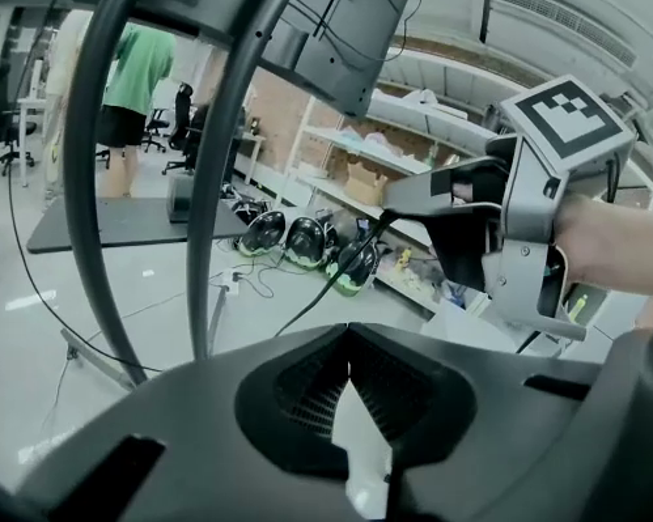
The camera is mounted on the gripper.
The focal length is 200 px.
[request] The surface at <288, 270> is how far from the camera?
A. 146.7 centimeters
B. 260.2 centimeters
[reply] A.
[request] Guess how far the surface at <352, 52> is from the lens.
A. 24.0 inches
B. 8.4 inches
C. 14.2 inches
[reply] C.
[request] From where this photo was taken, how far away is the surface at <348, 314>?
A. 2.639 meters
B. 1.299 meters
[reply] B.
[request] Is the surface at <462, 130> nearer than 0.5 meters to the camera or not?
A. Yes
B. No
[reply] B.
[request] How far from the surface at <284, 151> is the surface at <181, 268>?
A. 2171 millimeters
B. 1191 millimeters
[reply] A.
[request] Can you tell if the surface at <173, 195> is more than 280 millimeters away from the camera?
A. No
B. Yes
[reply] B.
